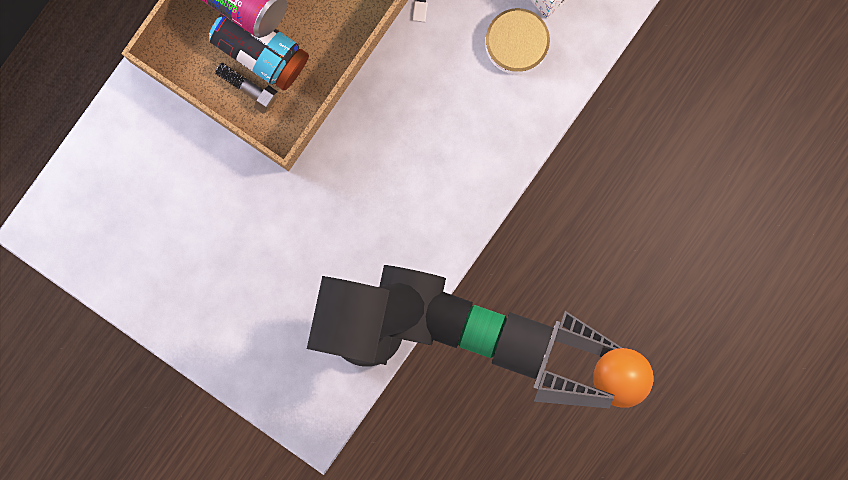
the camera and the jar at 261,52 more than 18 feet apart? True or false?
false
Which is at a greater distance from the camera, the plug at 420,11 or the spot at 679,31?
The spot at 679,31, by depth.
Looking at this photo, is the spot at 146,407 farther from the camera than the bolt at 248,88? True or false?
true
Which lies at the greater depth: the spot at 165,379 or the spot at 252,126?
The spot at 165,379, I'd say.
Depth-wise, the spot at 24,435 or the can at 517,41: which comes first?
The closer one is the can at 517,41.
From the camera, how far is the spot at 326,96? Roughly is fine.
Its depth is about 9 feet.
